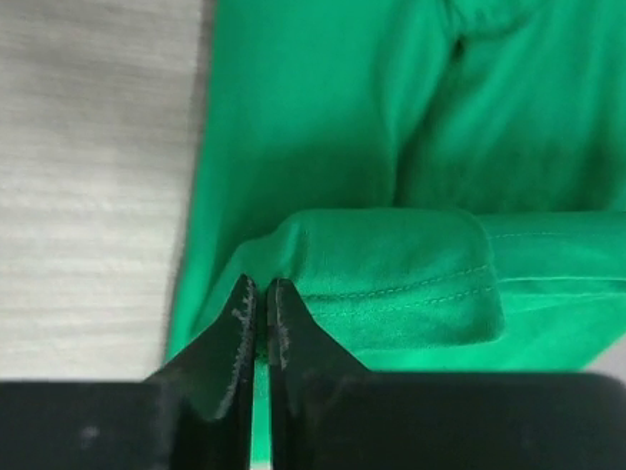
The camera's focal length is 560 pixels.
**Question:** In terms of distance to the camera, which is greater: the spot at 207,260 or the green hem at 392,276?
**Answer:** the spot at 207,260

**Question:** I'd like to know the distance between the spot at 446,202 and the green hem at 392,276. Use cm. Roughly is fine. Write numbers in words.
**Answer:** seven centimetres

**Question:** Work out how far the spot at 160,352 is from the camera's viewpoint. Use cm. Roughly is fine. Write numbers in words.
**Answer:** twenty-three centimetres

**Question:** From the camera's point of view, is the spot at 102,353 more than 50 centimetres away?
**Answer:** no

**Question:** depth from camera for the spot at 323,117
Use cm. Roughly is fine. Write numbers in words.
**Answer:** nineteen centimetres

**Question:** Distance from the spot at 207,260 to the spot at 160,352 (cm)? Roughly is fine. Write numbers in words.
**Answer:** five centimetres

